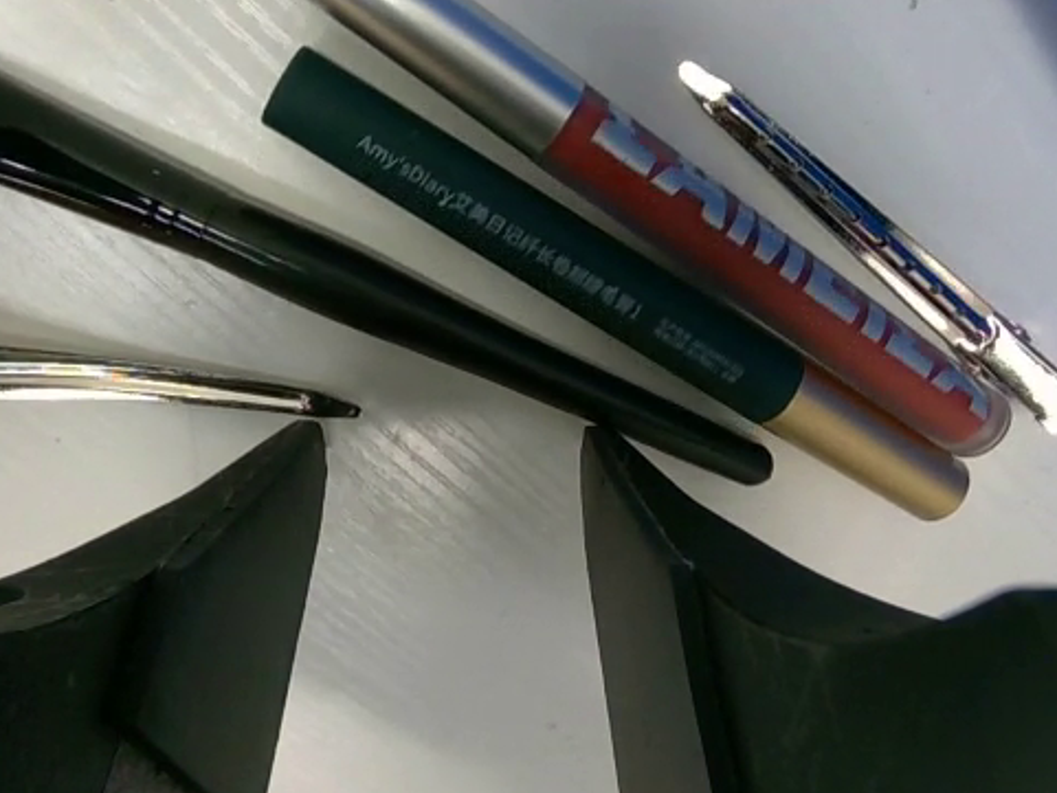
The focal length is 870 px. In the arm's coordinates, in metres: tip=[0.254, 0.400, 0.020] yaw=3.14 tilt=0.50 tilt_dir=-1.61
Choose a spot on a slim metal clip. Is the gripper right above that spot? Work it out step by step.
Slim metal clip: at (994, 348)
Going straight down, the gripper lands at: (450, 430)
Gap right in the image ≈ 0.096 m
Gap up in the image ≈ 0.015 m
Image right, in the arm's axes = (cos(yaw), sin(yaw)) = (cos(3.14), sin(3.14)) = (-1.000, 0.002)
Image up, in the arm's axes = (-sin(yaw), cos(yaw)) = (-0.002, -1.000)
Move = gap right × image right + gap up × image up = 0.096 × (-1.000, 0.002) + 0.015 × (-0.002, -1.000) = (-0.096, -0.015) m
New position = tip + move = (0.254, 0.400) + (-0.096, -0.015) = (0.158, 0.385) m
Distance to move = √((-0.096)² + (-0.015)²) = 0.097 m
Lined up (within 0.02 m)? 0.097 ≥ 0.02, so no
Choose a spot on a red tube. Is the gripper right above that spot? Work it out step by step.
Red tube: at (603, 152)
Going straight down, the gripper lands at: (450, 430)
Gap right in the image ≈ 0.023 m
Gap up in the image ≈ 0.051 m
Image right, in the arm's axes = (cos(yaw), sin(yaw)) = (cos(3.14), sin(3.14)) = (-1.000, 0.002)
Image up, in the arm's axes = (-sin(yaw), cos(yaw)) = (-0.002, -1.000)
Move = gap right × image right + gap up × image up = 0.023 × (-1.000, 0.002) + 0.051 × (-0.002, -1.000) = (-0.023, -0.051) m
New position = tip + move = (0.254, 0.400) + (-0.023, -0.051) = (0.231, 0.349) m
Distance to move = √((-0.023)² + (-0.051)²) = 0.056 m
Lined up (within 0.02 m)? 0.056 ≥ 0.02, so no
